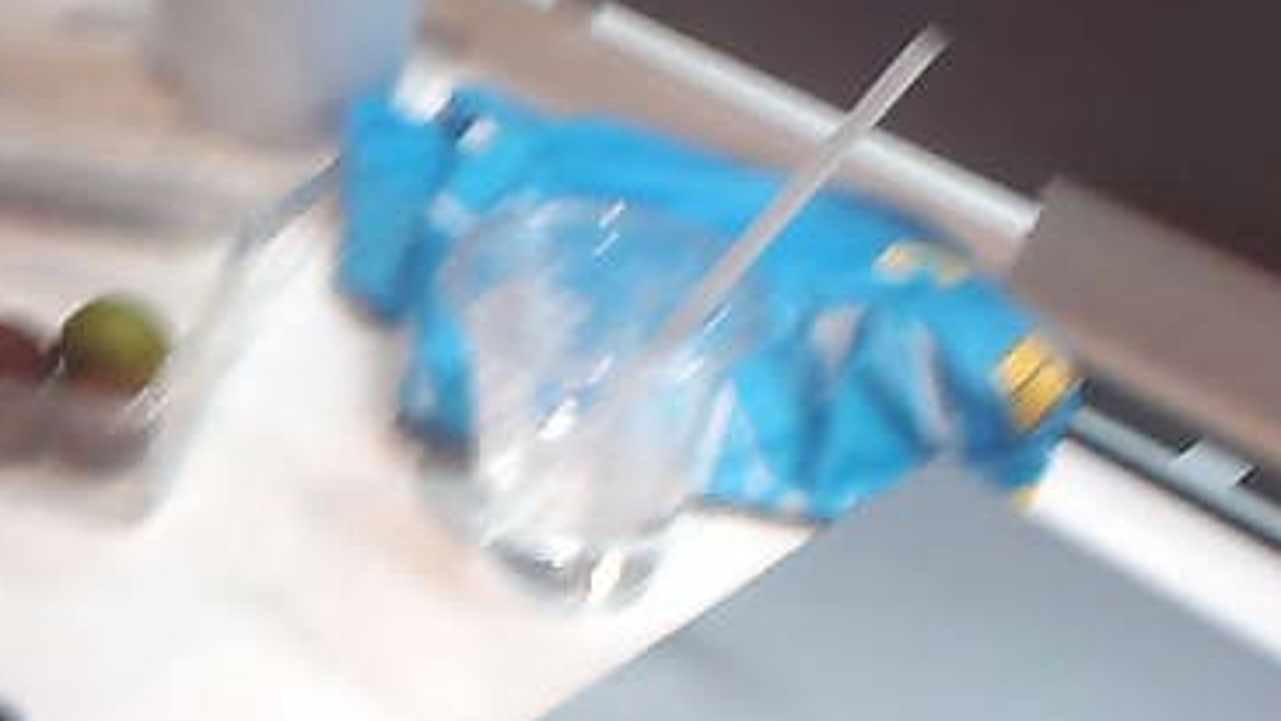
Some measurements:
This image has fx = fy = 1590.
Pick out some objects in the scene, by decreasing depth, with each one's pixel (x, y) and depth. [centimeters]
1. blue plastic bag: [883, 351]; 56.4 cm
2. green round fruit: [124, 341]; 51.8 cm
3. brown round fruit: [99, 421]; 46.2 cm
4. clear plastic cup: [589, 442]; 44.3 cm
5. white straw: [922, 50]; 41.6 cm

